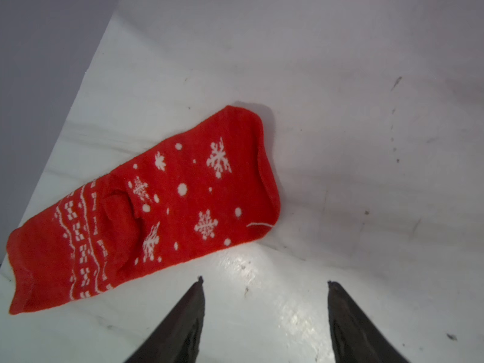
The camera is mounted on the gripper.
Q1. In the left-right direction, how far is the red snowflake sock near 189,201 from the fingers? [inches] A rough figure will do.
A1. 2in to the left

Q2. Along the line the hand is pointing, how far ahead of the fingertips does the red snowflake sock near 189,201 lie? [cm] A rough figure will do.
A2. approximately 5cm

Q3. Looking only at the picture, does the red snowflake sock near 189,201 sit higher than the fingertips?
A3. yes

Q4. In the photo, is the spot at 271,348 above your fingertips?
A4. no

